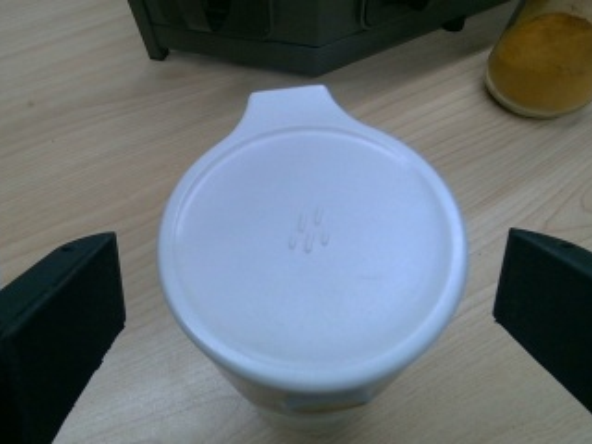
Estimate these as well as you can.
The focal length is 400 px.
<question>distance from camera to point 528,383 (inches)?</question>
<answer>It's 7.4 inches away.</answer>
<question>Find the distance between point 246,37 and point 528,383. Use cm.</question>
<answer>Just about 25.6 centimeters.</answer>
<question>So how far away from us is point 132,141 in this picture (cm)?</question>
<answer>Depth: 27.6 centimeters.</answer>
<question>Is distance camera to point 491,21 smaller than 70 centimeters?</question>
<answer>Yes</answer>
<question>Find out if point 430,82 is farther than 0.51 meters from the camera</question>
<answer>No</answer>
